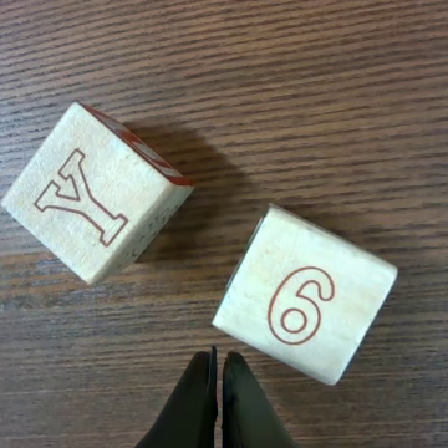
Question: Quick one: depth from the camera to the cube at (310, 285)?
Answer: About 8.5 centimetres

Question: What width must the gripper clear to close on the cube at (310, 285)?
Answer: About 3.0 centimetres

